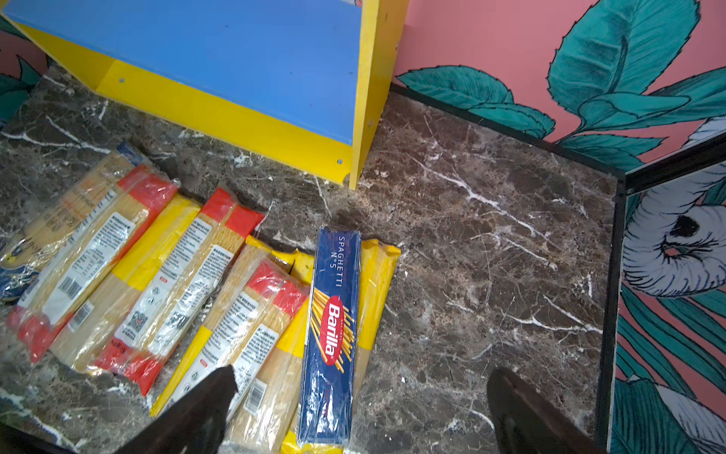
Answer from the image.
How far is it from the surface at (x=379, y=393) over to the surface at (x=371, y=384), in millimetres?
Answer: ~18 mm
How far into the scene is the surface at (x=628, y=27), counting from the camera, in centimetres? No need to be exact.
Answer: Estimated at 36 cm.
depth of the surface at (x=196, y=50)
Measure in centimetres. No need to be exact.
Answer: The depth is 34 cm.
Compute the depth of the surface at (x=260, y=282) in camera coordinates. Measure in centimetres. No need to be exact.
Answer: I'd estimate 37 cm.
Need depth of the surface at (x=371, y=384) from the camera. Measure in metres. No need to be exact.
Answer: Estimated at 0.40 m.
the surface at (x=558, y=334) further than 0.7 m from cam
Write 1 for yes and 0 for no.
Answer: 0
